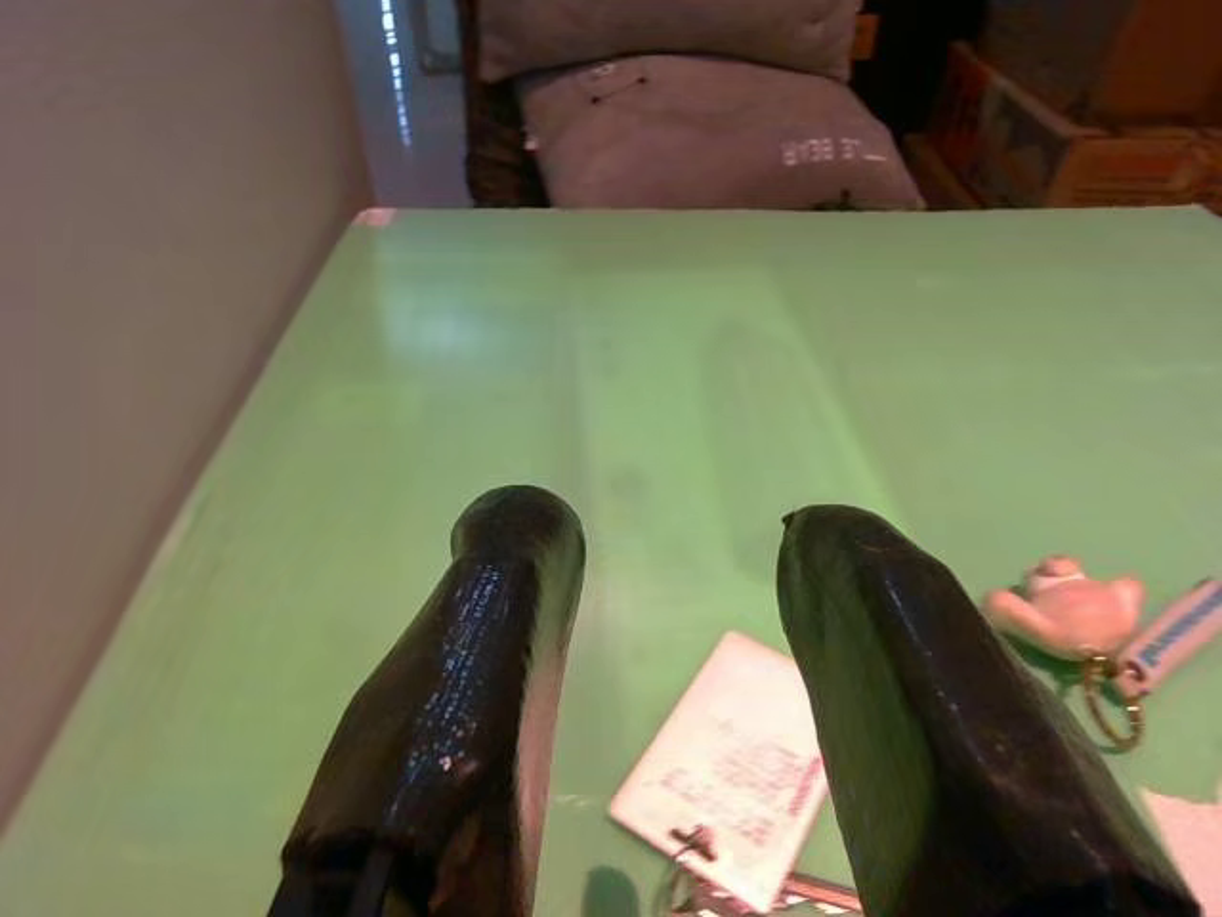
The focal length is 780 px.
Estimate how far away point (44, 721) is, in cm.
25.1
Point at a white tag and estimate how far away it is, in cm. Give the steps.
Pixel: (736, 767)
Edges: (669, 717), (816, 816)
Size in the image = √((816 - 669)² + (816 - 717)²) = 177 px
True size ≈ 5.4 cm
Depth = focal length · true size / size in the image = 780 · 5.4 / 177 = 23.8 cm
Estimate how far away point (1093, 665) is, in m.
0.277
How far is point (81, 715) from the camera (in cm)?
26.4
